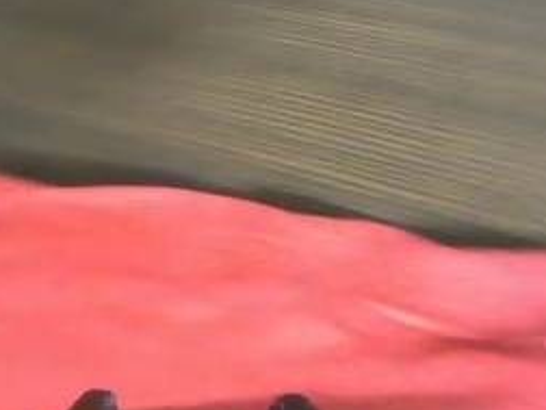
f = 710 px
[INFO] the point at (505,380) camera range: 24.2 cm.
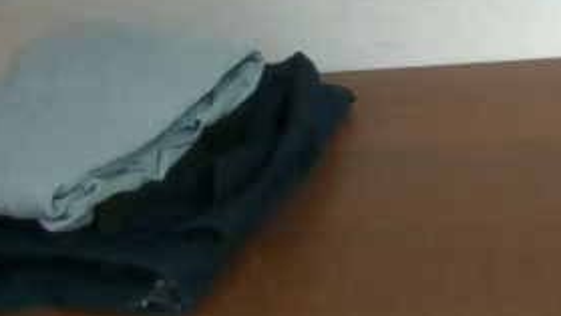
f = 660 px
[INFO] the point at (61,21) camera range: 66.6 cm.
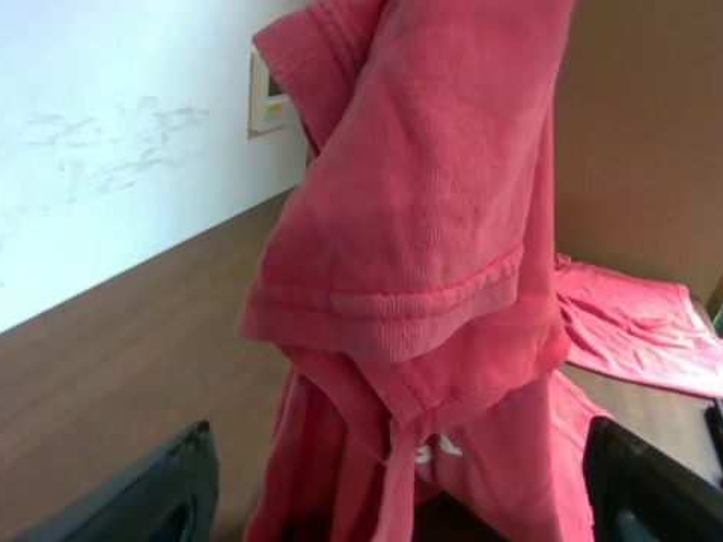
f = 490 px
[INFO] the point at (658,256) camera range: 85.6 cm.
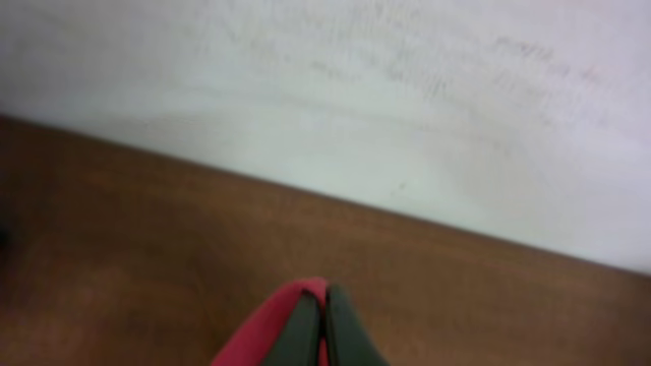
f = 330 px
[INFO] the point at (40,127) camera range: 22.0 cm.
